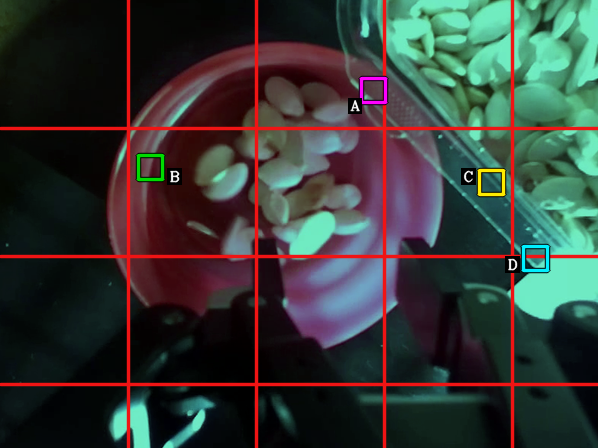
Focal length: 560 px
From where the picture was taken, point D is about 20.9 cm away.
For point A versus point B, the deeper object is point B.
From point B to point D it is 14.9 cm.
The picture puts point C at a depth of 19.5 cm.
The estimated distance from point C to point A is 5.2 cm.
